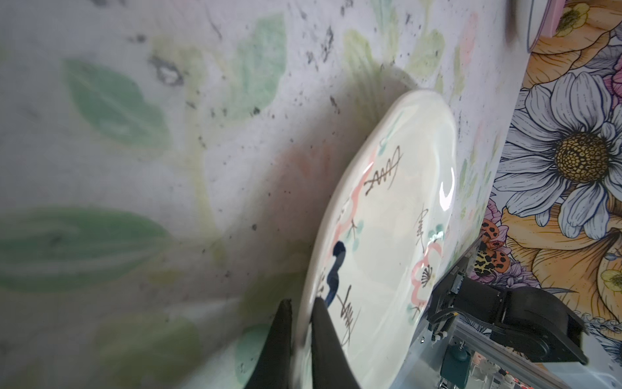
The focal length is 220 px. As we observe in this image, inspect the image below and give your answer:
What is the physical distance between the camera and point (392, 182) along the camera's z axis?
14.2 centimetres

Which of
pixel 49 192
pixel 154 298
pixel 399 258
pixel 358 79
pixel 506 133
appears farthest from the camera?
pixel 506 133

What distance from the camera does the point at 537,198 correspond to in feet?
1.865

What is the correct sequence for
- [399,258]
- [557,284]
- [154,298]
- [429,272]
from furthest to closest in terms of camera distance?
[557,284] > [429,272] > [399,258] > [154,298]

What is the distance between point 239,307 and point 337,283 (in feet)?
0.179

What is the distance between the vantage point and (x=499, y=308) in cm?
36.2

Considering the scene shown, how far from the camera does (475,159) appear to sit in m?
0.341

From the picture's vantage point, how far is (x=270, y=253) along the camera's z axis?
0.095 m

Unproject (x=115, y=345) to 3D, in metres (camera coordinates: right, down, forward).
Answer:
(-0.055, 0.040, 0.062)

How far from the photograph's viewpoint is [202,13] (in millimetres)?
56

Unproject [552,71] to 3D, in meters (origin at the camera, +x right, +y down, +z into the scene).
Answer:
(0.562, -0.269, 0.530)

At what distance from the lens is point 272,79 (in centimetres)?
7.5

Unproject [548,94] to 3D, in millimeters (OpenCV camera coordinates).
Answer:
(560, -222, 538)

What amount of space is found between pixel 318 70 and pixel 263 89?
0.091ft

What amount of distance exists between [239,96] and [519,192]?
76.2 cm

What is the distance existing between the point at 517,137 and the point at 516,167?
72mm

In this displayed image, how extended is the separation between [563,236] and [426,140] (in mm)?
654

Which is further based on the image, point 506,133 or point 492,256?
point 492,256

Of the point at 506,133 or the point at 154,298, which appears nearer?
the point at 154,298

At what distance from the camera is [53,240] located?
0.156 ft

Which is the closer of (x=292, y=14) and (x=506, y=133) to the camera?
(x=292, y=14)

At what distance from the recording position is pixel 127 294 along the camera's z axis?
60mm

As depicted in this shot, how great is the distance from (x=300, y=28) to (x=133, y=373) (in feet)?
0.390
